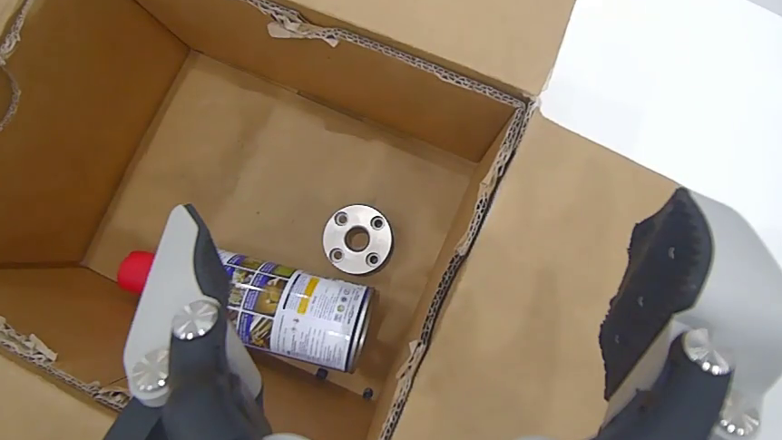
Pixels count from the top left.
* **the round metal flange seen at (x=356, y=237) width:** 6 centimetres
